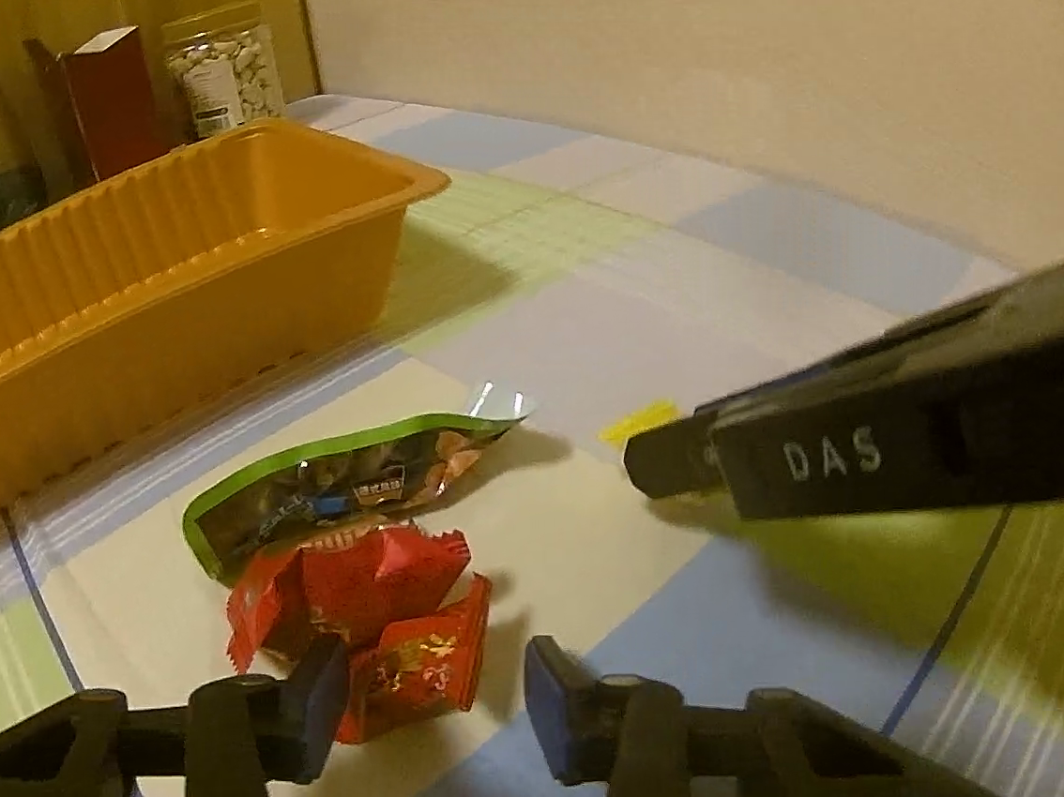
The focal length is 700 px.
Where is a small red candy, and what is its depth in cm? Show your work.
Location: (423, 669)
Endpoints: (394, 623), (445, 713)
Size in the image = √((445 − 394)² + (713 − 623)²) = 103 px
Actual size ≈ 2.4 cm
Distance = focal length × actual size ÷ size in the image = 700 × 2.4 ÷ 103 = 16.3 cm
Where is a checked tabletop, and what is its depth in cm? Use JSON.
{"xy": [645, 278], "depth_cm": 31.0}
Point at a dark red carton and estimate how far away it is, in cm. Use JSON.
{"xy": [114, 97], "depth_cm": 44.7}
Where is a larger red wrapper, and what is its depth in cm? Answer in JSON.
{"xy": [362, 576], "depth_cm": 16.8}
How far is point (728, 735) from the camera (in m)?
0.09
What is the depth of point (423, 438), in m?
0.21
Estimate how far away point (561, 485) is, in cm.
22.0
